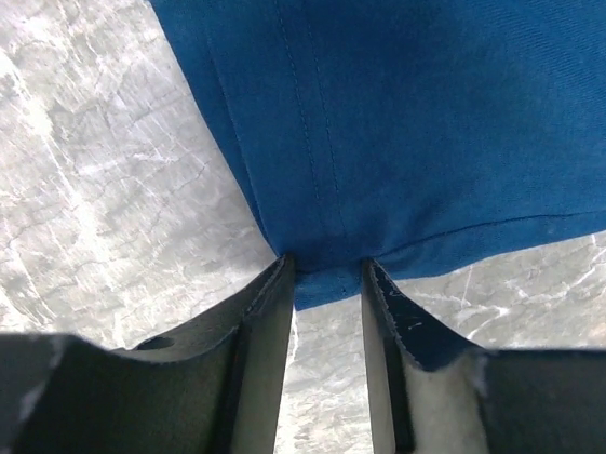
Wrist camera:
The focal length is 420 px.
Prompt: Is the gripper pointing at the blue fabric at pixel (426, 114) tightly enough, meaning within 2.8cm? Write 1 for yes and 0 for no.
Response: 0

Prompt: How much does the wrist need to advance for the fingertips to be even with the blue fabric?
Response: 1.9cm

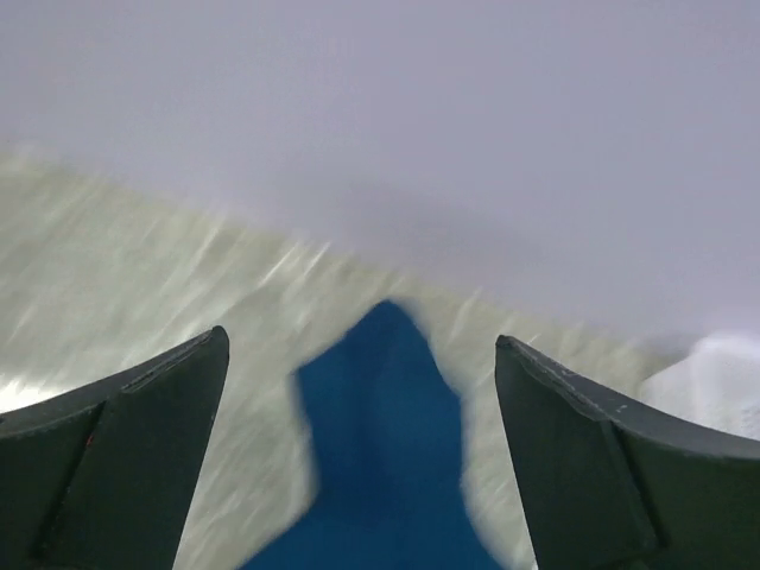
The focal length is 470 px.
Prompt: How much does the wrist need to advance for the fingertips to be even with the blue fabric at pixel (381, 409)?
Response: 11.8cm

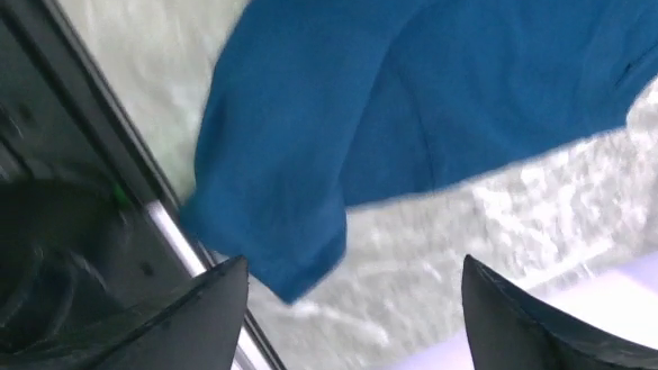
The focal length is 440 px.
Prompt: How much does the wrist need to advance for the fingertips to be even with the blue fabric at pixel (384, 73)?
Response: 12.0cm

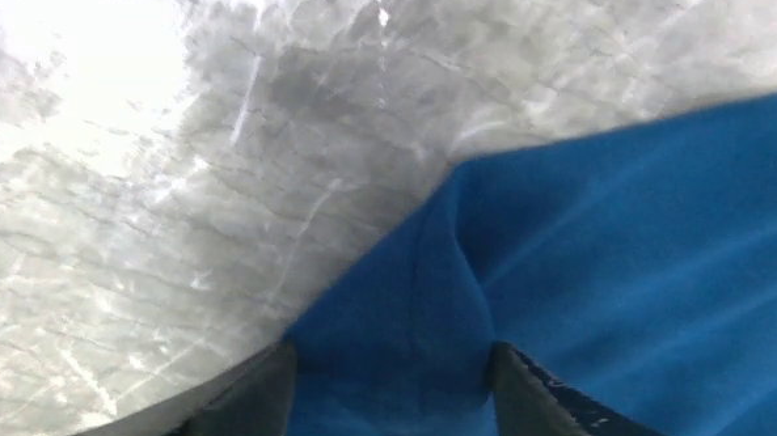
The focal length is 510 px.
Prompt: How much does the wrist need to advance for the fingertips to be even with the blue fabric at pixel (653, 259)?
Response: 1.9cm

